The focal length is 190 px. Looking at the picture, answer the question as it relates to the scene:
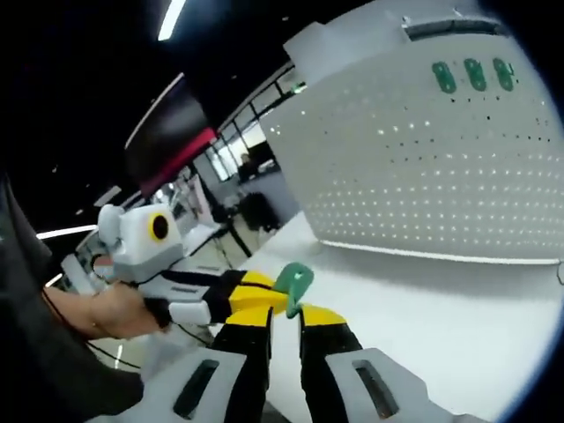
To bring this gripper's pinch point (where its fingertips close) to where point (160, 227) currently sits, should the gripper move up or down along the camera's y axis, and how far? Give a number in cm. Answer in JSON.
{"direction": "up", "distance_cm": 4.6}

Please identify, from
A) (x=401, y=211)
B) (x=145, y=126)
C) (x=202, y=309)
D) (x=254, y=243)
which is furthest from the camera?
(x=254, y=243)

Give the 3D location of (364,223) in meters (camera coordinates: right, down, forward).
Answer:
(0.169, 0.012, 0.375)

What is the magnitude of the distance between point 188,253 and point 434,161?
84.6cm

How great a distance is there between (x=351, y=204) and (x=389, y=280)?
0.176 m

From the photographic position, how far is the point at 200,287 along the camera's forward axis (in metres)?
0.134

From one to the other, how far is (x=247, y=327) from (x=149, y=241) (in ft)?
0.391

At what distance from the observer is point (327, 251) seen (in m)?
0.486

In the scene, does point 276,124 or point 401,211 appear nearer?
point 401,211

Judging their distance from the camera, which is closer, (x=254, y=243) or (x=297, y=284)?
(x=297, y=284)

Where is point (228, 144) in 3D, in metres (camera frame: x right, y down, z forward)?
(-1.749, -2.261, 5.285)

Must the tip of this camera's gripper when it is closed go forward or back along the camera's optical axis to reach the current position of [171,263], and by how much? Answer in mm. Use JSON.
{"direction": "forward", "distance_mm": 33}

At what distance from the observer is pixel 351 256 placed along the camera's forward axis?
42.6 centimetres

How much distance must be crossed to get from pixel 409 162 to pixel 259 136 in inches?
191.36

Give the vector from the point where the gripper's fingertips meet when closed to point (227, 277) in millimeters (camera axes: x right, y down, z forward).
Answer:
(-63, -2, 28)

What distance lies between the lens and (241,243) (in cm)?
101.4

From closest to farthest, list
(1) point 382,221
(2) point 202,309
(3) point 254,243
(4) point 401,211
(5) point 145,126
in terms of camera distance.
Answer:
(2) point 202,309, (4) point 401,211, (1) point 382,221, (5) point 145,126, (3) point 254,243

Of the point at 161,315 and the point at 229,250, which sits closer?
the point at 161,315

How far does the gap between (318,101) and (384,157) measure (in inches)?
5.78

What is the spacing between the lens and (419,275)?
27.3cm

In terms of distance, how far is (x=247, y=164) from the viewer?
9.482ft

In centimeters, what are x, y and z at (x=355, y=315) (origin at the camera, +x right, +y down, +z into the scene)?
(12.5, 17.3, 28.4)

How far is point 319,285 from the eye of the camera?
1.290ft

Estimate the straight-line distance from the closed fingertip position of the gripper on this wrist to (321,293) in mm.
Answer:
273

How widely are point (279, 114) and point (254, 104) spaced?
4.573 m

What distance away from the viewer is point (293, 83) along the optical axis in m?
3.038

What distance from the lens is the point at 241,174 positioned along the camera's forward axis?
2935 millimetres
